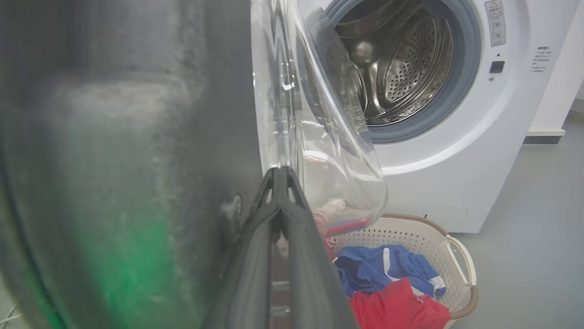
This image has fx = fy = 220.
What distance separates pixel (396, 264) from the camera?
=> 524 mm
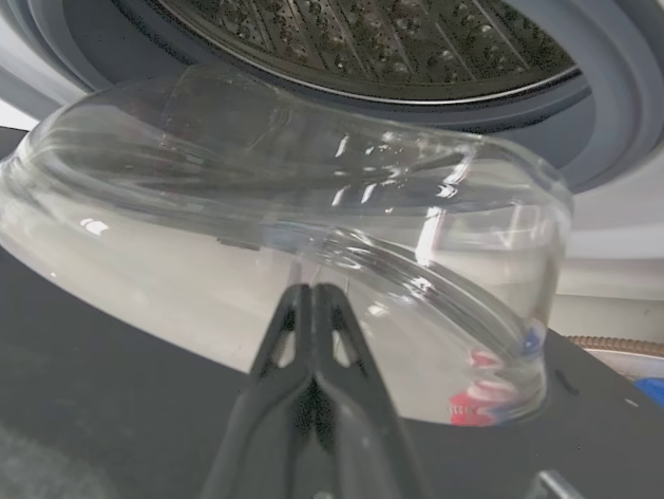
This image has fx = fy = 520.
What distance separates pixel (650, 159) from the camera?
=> 262 mm
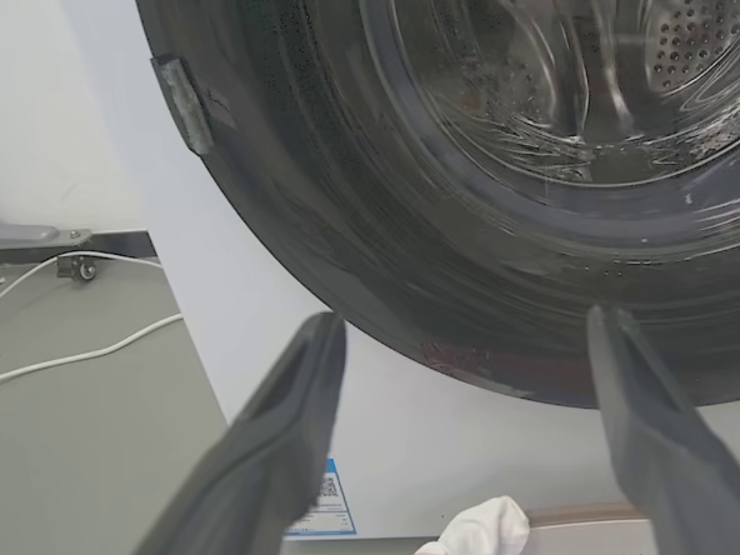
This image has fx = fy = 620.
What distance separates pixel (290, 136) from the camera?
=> 329 mm
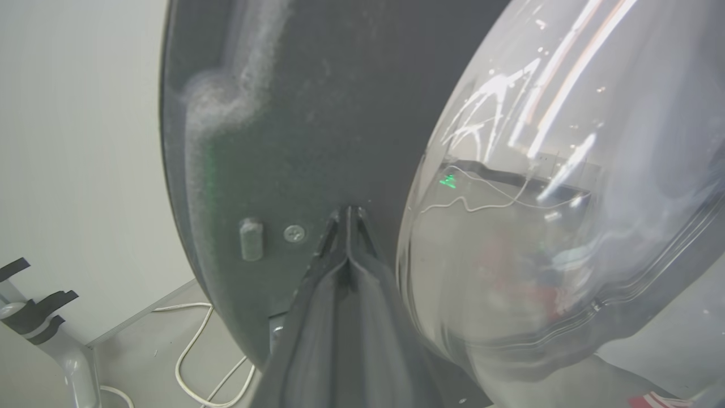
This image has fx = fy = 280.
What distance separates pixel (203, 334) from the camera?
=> 688 mm
